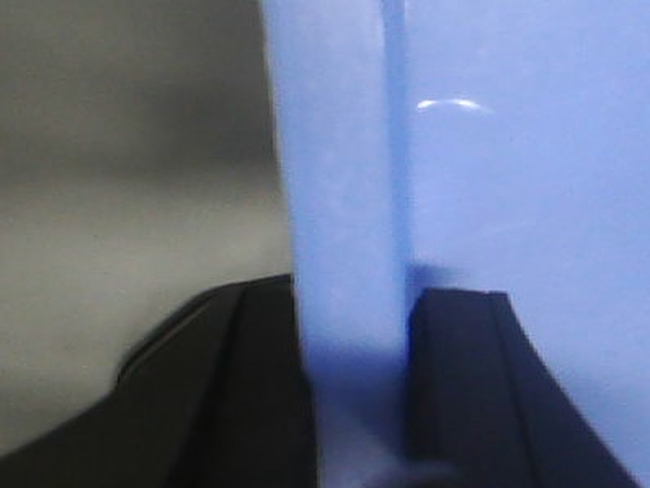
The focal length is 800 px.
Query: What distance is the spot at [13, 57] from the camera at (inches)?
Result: 37.7 inches
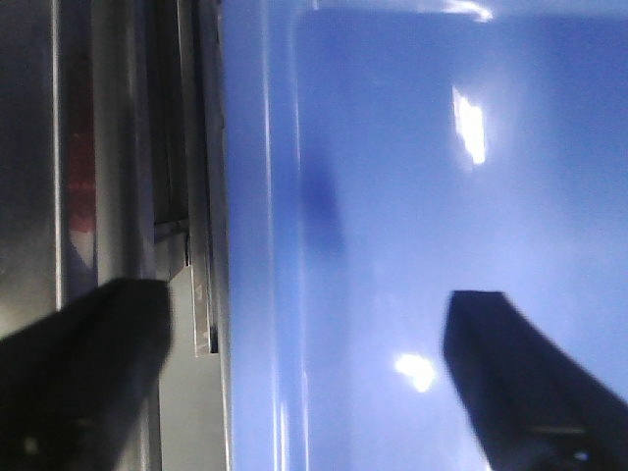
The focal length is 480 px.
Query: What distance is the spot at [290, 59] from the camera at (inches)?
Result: 7.5 inches
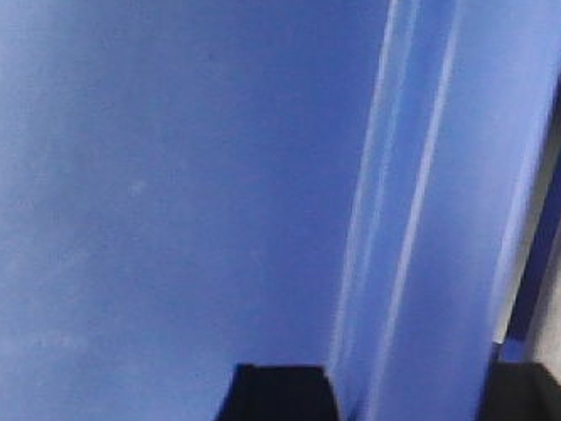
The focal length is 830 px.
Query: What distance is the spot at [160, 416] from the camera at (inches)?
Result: 7.0 inches
